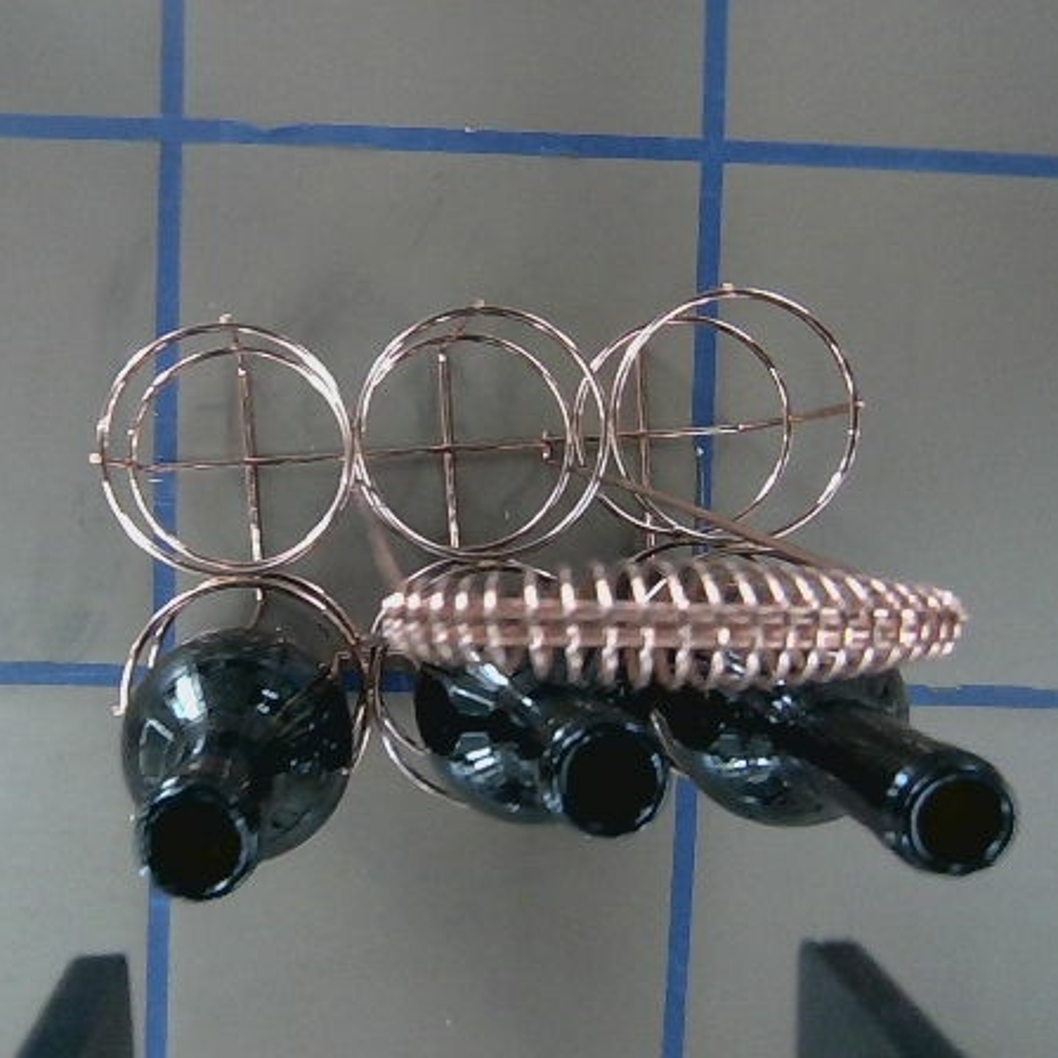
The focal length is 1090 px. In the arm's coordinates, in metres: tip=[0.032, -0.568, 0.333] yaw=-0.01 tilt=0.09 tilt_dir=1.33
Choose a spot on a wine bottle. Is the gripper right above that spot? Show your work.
Wine bottle: pixel (530, 749)
Where the gripper would land: (392, 690)
Error right in the image: about 0.029 m
Error up in the image: about 0.011 m, after correcting for the viewing angle (in raw pixels, the point is below the landing spot)
Image right, in the arm's axes = (cos(yaw), sin(yaw)) = (cos(-0.01), sin(-0.01)) = (1.000, -0.010)
Image up, in the arm's axes = (-sin(yaw), cos(yaw)) = (0.010, 1.000)
Move = error right * image right + error up * image up = 0.029 * (1.000, -0.010) + 0.011 * (0.010, 1.000) = (0.029, 0.011) m
Target = tip + move = (0.032, -0.568) + (0.029, 0.011) = (0.061, -0.557) m
Length of the move = sqrt(0.029^2 + 0.011^2) = 0.031 m
Lined up (within 0.02 m)? 0.031 >= 0.02, so no
